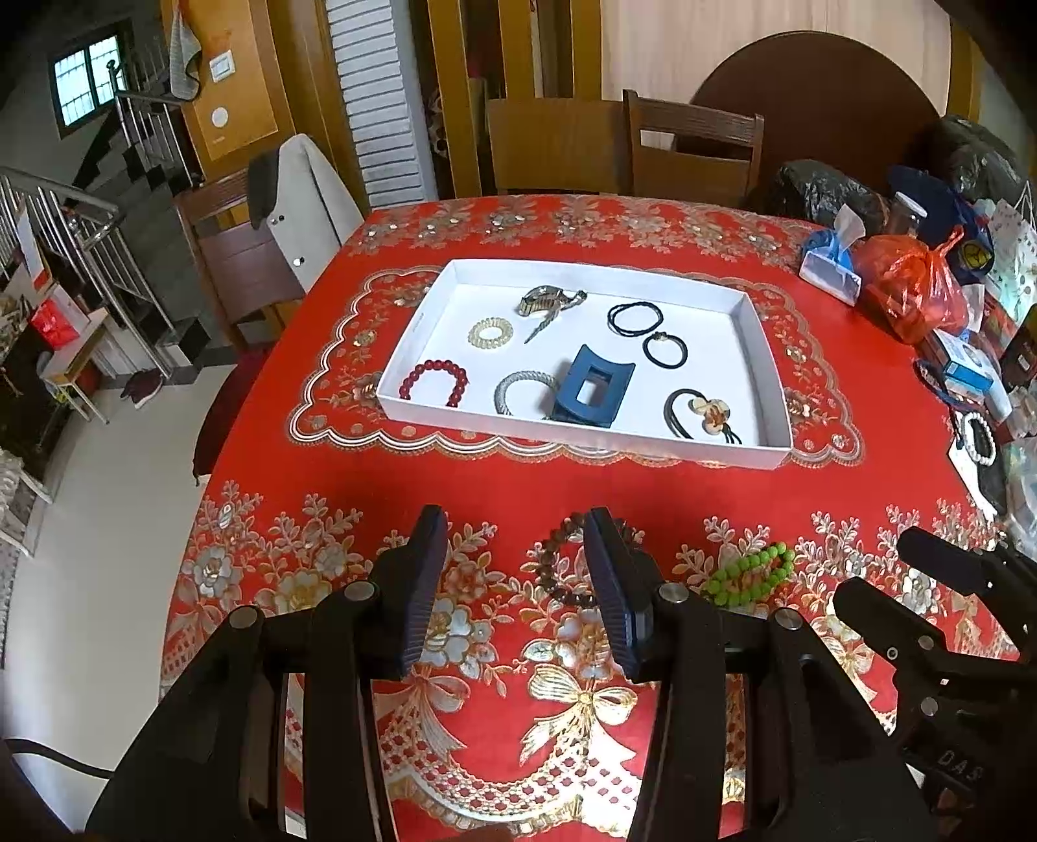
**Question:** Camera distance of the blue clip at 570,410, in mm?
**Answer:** 294 mm.

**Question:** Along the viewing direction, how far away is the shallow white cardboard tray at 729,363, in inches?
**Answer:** 13.9 in.

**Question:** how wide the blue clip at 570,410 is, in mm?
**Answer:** 48 mm.

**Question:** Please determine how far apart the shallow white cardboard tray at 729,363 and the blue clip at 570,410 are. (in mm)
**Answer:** 188 mm.

